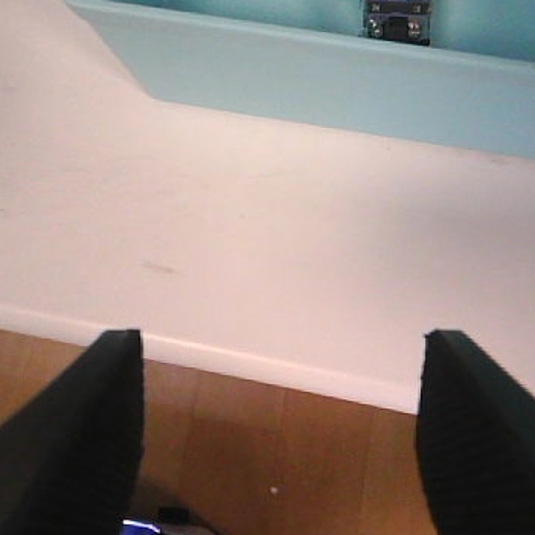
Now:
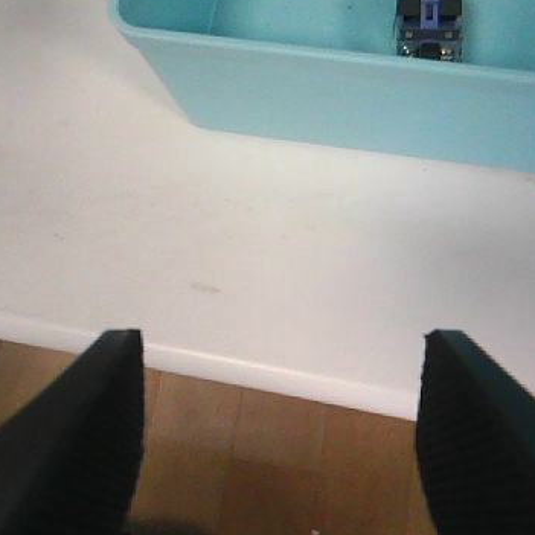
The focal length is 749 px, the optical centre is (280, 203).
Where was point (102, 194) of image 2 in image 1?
[51, 167]
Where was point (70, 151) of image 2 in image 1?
[17, 121]
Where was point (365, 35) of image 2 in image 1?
[331, 4]
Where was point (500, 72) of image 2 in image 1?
[469, 57]
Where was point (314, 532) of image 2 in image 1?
[273, 489]
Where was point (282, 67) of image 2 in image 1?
[241, 44]
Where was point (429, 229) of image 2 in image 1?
[391, 210]
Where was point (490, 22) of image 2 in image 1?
out of view
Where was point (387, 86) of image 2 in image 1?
[351, 66]
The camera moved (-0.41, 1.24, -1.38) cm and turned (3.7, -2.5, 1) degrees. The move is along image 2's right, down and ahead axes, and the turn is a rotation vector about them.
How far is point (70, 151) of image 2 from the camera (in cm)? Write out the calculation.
Match in image 1: (17, 121)
Lens distortion: small
With the camera's turn undone = (17, 121) rotated by (-3.7, 2.5, -1) degrees = (53, 175)
Parallax in y = 175 - 151 = 24 px
Pixels from centre = 175 - 203 = -28 px
Depth = (focal length * move down - pixels from centre * move ahead) / parallax = (749 * 1.24 - (-28) * (-1.38)) / 24 = (928.76 - 38.64) / 24 = 890.12 / 24 = 37.1 cm
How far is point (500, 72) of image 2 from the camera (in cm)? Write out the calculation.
Match in image 1: (469, 57)
Lens distortion: small
With the camera's turn undone = (469, 57) rotated by (-3.7, 2.5, -1) degrees = (500, 102)
Parallax in y = 102 - 72 = 30 px
Pixels from centre = 102 - 203 = -101 px
Depth = (focal length * move down - pixels from centre * move ahead) / parallax = (749 * 1.24 - (-101) * (-1.38)) / 30 = (928.76 - 139.38) / 30 = 789.38 / 30 = 26.3 cm
